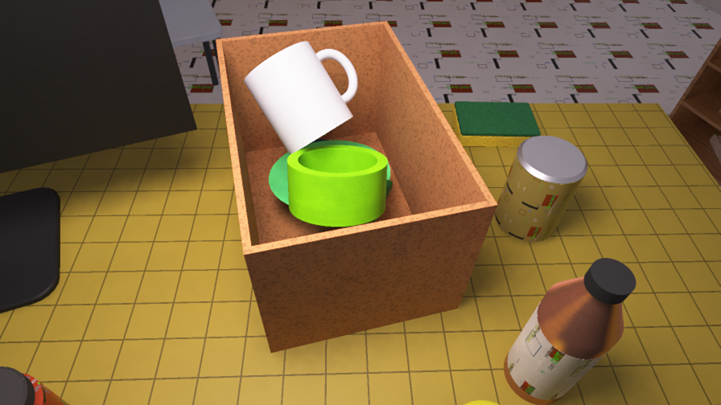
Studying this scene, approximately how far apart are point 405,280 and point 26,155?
15.16 inches

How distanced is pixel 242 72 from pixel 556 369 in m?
0.452

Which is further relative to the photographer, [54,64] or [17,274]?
[17,274]

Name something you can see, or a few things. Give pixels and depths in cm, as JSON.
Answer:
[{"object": "can", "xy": [539, 187], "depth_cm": 49.4}, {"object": "bottle", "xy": [569, 332], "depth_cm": 34.9}, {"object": "sponge", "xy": [493, 123], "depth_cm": 66.8}]

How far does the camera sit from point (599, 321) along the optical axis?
33.7 centimetres

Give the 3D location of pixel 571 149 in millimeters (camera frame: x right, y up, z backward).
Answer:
(230, 58, -512)

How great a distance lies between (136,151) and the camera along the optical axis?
648mm

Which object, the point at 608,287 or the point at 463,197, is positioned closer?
the point at 608,287

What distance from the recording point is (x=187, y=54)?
2286 mm

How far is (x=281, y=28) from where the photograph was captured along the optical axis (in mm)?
2471

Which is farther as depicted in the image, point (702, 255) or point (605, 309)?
point (702, 255)

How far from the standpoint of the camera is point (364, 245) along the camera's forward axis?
14.51 inches

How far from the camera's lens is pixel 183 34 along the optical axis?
5.033ft

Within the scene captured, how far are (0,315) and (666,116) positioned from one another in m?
0.919

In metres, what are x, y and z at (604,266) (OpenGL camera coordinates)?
(0.172, -0.045, -0.331)

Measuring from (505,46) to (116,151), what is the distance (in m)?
2.203

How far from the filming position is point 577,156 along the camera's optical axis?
19.86 inches

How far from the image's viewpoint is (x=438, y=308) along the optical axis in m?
0.489
